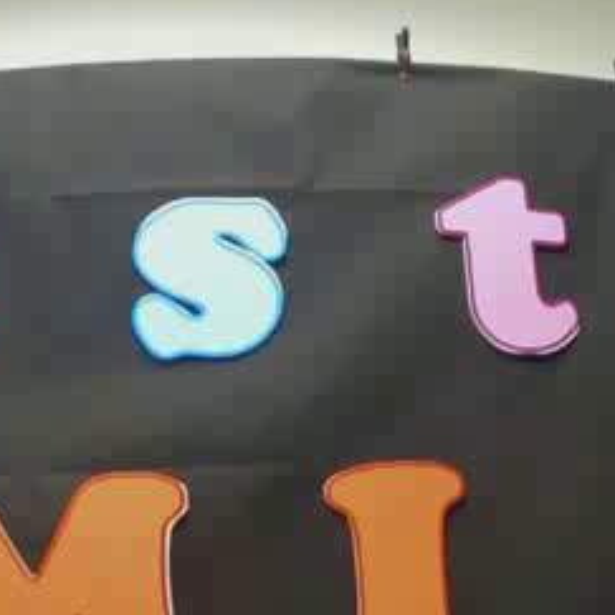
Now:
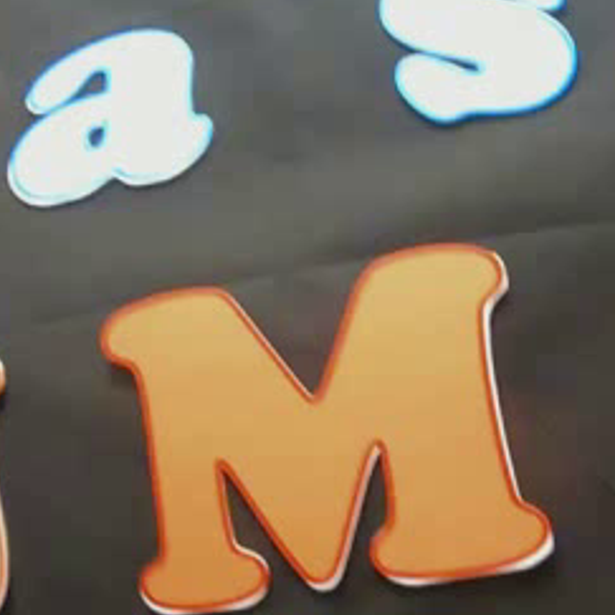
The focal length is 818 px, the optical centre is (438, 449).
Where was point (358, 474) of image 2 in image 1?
out of view
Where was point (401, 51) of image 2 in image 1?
[142, 288]
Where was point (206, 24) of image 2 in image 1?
out of view
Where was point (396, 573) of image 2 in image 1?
out of view
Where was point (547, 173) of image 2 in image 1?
[238, 413]
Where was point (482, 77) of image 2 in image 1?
[201, 321]
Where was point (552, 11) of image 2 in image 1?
[273, 261]
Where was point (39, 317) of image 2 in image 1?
out of view
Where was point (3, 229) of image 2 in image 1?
out of view
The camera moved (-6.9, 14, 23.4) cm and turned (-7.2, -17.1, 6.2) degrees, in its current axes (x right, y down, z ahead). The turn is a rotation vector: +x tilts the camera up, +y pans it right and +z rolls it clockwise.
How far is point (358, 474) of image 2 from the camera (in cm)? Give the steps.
Match in image 1: out of view, so can't triangulate
Depth ≈ 71.1 cm
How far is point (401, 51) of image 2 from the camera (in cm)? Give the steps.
Match in image 1: (142, 288)
Lens distortion: too large to triangulate
Depth ≈ 75.2 cm
